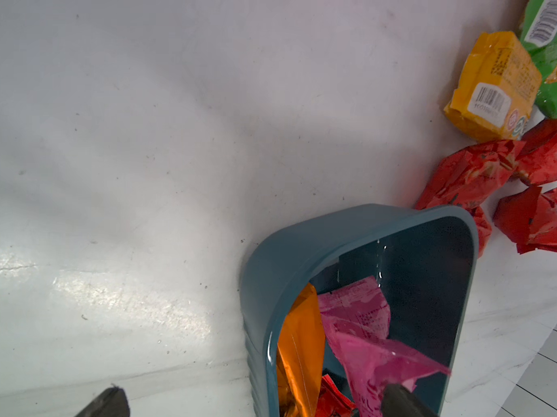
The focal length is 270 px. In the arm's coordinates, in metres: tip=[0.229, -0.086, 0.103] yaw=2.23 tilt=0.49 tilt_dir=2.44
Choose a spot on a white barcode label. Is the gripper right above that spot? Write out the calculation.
White barcode label: at (490, 101)
Where the gripper would land: (175, 282)
Gap right in the picture ≈ 0.230 m
Gap up in the picture ≈ 0.098 m
Picture right, in the arm's axes = (cos(yaw), sin(yaw)) = (cos(2.23), sin(2.23)) = (-0.612, 0.790)
Picture up, in the arm's axes = (-sin(yaw), cos(yaw)) = (-0.790, -0.612)
Move = gap right * picture right + gap up * picture up = 0.230 * (-0.612, 0.790) + 0.098 * (-0.790, -0.612) = (-0.218, 0.122) m
New position = tip + move = (0.229, -0.086) + (-0.218, 0.122) = (0.011, 0.036) m
Length of the move = sqrt((-0.218)^2 + 0.122^2) = 0.250 m
Lined up (within 0.02 m)? 0.250 >= 0.02, so no
